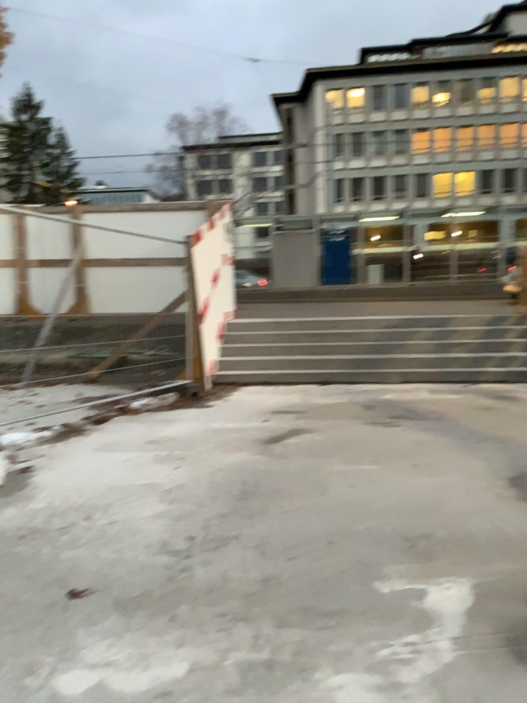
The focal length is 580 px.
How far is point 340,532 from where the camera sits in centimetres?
326

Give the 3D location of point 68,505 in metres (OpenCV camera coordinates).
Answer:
(-1.25, 1.04, 3.75)

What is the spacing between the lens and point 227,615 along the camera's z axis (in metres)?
2.52

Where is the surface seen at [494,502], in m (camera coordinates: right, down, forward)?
(1.42, 0.97, 3.58)

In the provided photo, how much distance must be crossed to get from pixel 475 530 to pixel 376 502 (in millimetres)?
622

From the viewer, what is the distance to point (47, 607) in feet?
8.62

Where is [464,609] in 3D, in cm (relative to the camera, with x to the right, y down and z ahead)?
(86, 114, 250)

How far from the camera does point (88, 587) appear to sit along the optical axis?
9.10 ft

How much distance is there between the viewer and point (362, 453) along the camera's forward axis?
4.55m

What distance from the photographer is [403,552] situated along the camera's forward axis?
3020 mm

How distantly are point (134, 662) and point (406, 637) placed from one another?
1072mm

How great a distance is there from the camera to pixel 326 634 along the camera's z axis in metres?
2.37

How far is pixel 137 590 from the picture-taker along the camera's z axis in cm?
274

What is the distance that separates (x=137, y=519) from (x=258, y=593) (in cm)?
111

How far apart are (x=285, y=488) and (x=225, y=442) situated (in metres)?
1.17

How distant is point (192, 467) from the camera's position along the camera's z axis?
4.38m
